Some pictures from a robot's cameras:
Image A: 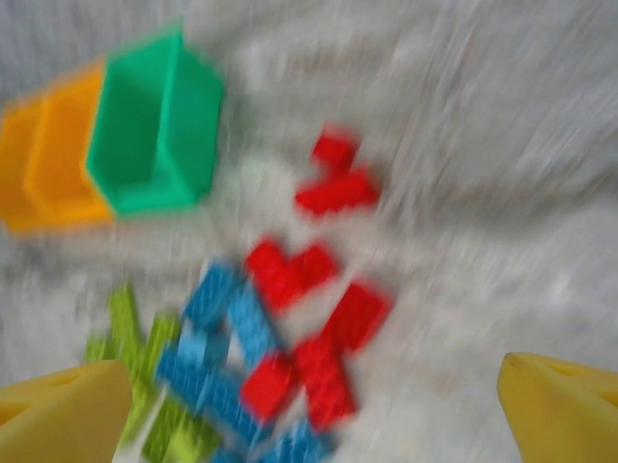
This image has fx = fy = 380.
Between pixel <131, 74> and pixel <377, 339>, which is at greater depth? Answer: For pixel <131, 74> versus pixel <377, 339>, the deeper object is pixel <131, 74>.
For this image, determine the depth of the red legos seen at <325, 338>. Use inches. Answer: From the lens, the red legos seen at <325, 338> is about 11.1 in away.
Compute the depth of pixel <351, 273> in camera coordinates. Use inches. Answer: From the lens, pixel <351, 273> is about 12.1 in away.
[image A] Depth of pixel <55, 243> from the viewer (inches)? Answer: The distance between the lens and pixel <55, 243> is 21.2 in.
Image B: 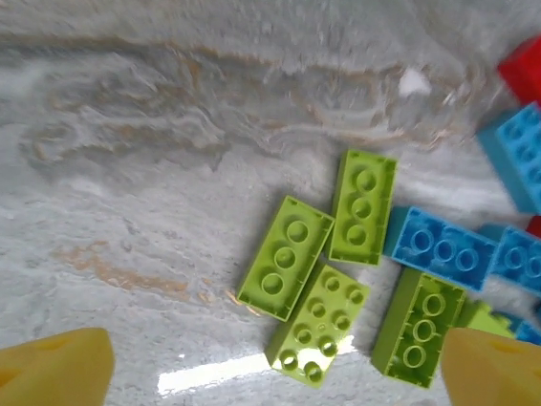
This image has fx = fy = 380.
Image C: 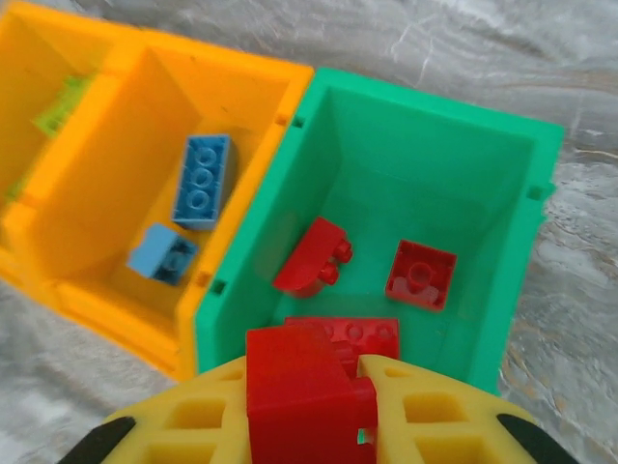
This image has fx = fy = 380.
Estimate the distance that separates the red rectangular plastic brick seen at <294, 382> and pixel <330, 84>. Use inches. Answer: The direct distance between the red rectangular plastic brick seen at <294, 382> and pixel <330, 84> works out to 6.3 in.
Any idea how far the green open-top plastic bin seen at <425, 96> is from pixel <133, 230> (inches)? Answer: As the crow flies, the green open-top plastic bin seen at <425, 96> to pixel <133, 230> is 8.3 in.
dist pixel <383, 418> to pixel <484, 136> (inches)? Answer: Taking depth into account, pixel <383, 418> and pixel <484, 136> are 5.9 in apart.
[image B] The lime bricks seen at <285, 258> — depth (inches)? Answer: Relative to the camera, the lime bricks seen at <285, 258> sits at a depth of 8.3 in.
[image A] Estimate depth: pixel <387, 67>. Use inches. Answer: The distance between the lens and pixel <387, 67> is 13.3 in.
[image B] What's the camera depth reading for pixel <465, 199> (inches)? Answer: The estimated depth of pixel <465, 199> from the camera is 9.6 in.
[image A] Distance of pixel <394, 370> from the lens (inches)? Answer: Looking through the camera, pixel <394, 370> is about 10.7 in away.
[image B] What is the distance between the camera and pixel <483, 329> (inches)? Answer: Pixel <483, 329> lies at roughly 8.3 in from the camera.
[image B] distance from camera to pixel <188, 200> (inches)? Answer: The distance from the camera to pixel <188, 200> is 8.2 in.
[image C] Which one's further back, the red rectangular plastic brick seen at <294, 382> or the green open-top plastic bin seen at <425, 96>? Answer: Between the green open-top plastic bin seen at <425, 96> and the red rectangular plastic brick seen at <294, 382>, the one that lies farther from the camera is the green open-top plastic bin.
